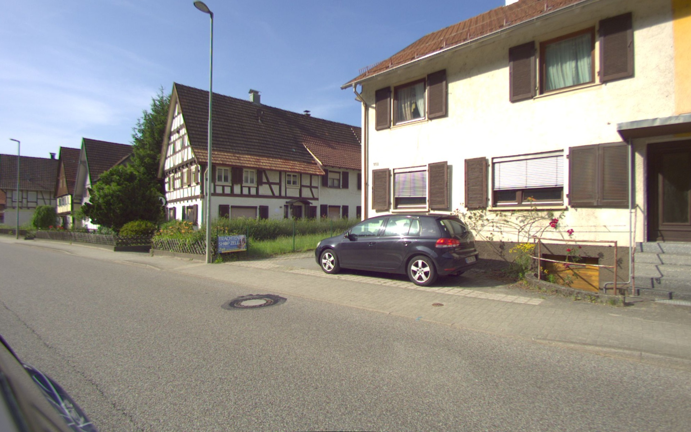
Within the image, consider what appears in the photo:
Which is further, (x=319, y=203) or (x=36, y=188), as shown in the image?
(x=36, y=188)

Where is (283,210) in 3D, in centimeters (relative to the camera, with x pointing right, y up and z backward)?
(-386, 28, -2450)

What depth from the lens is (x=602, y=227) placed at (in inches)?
295

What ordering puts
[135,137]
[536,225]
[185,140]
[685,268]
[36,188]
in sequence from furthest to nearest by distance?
[36,188] → [135,137] → [185,140] → [536,225] → [685,268]

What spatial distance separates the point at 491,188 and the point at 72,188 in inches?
1906

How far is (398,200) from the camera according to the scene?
11.2 m

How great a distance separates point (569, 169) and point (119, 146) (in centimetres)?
4309

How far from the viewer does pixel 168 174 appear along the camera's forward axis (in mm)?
26475

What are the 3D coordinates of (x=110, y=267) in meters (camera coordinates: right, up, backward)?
(-7.71, -1.73, -12.05)

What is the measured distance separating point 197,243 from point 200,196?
9452 mm

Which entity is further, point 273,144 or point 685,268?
point 273,144

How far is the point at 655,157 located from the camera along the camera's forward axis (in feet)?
23.4

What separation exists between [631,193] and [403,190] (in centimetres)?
540

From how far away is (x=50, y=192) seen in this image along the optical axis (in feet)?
166

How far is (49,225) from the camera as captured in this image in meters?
36.8

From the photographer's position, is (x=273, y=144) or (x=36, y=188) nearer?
(x=273, y=144)

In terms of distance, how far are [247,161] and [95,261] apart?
10872mm

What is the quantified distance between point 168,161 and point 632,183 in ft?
88.5

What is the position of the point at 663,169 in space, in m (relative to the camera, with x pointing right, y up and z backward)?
(6.36, 0.86, -7.05)

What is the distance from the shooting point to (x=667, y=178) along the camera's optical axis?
702 cm

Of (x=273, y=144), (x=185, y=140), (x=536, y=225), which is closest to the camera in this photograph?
(x=536, y=225)

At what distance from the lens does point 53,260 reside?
49.3 ft

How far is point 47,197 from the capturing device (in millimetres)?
50814
